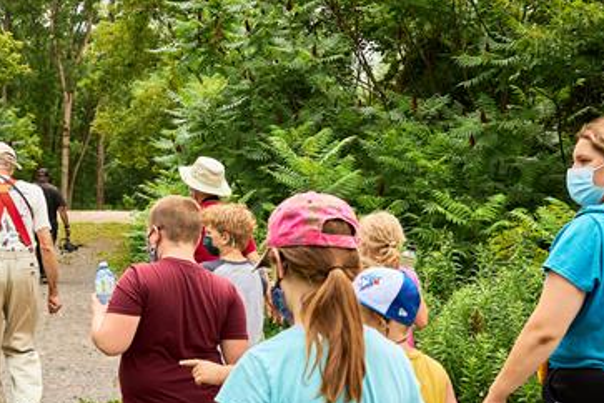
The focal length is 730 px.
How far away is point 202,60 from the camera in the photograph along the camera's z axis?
13791 millimetres

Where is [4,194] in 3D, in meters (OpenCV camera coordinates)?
(-2.30, -0.07, 5.47)

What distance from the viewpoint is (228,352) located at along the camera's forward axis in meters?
3.50

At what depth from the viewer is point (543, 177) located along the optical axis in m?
10.6

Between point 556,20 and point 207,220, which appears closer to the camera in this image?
point 207,220

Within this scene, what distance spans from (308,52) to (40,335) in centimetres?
622

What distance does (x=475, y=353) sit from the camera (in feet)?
22.2

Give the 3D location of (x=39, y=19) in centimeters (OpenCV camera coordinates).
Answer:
(-1047, -720, 2908)

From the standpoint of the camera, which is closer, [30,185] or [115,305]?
[115,305]

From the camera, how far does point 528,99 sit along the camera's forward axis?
10.8 meters

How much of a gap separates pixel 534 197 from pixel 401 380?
8.89 metres

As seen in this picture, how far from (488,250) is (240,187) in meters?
4.66

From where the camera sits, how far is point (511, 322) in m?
6.97

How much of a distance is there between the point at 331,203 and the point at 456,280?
7424 millimetres

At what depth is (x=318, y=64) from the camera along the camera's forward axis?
41.4 ft

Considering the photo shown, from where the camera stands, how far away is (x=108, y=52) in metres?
20.7

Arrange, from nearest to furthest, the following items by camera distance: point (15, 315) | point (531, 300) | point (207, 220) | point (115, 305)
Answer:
point (115, 305) < point (207, 220) < point (15, 315) < point (531, 300)

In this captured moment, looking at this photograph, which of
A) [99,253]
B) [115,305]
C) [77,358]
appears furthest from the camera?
[99,253]

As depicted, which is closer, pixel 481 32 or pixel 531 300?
pixel 531 300

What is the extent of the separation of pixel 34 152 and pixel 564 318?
17999mm

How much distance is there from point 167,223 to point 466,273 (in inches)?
268

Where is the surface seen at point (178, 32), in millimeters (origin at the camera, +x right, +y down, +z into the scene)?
(-2342, -3121, 14016)

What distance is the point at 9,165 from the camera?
18.4 feet
